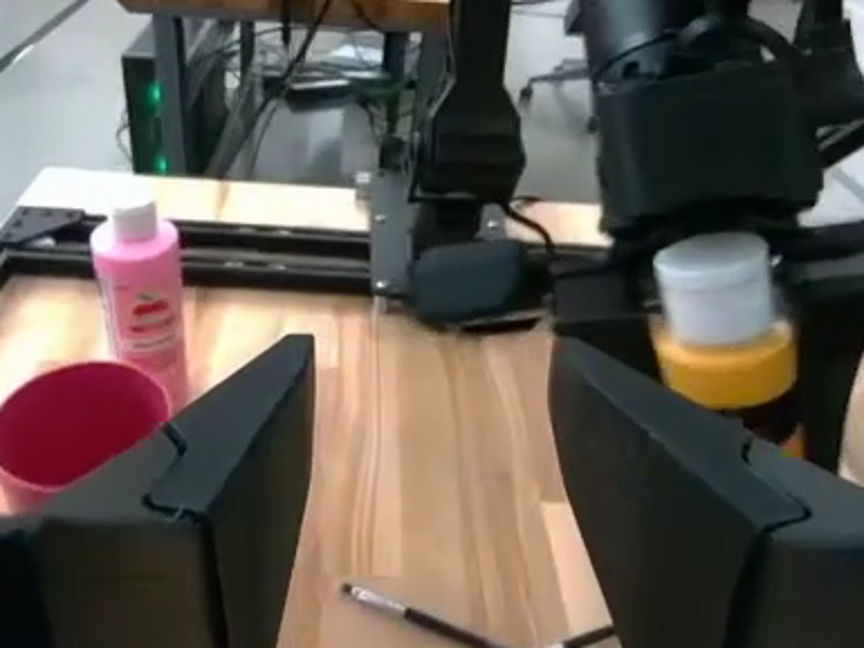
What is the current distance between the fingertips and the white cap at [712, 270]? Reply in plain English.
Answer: Distance from the fingertips to the white cap at [712, 270]: 11.1 cm.
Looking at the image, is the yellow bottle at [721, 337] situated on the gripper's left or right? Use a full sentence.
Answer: The yellow bottle at [721, 337] lies to the gripper's right.
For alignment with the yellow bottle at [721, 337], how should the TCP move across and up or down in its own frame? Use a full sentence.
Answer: Aligning the claw with the yellow bottle at [721, 337] in gripper coordinates takes 8.2 cm right and 2.9 cm down.
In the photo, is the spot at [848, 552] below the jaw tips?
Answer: Yes.
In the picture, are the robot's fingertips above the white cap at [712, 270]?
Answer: No.
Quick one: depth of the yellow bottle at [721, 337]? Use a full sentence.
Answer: The camera sees the yellow bottle at [721, 337] at a depth of 19.0 cm.
